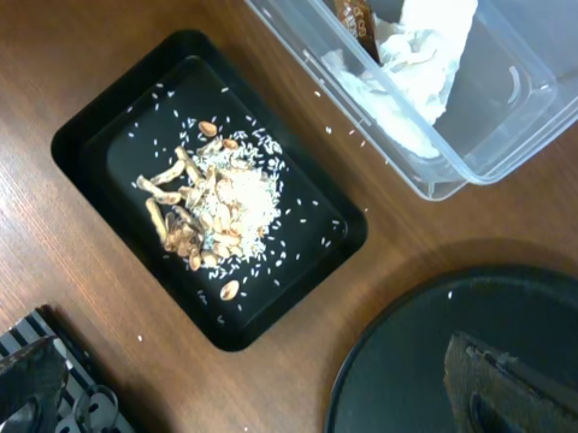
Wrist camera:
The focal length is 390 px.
Estimate the shallow black tray located at (183, 84)'s real width, not how big it looks in the image. No need to be exact. Answer: The shallow black tray located at (183, 84) is approximately 28 centimeters in width.
what is distance of the shallow black tray located at (183, 84) to the camera
No need to be exact. Answer: The distance between the camera and the shallow black tray located at (183, 84) comes out to 41 centimeters.
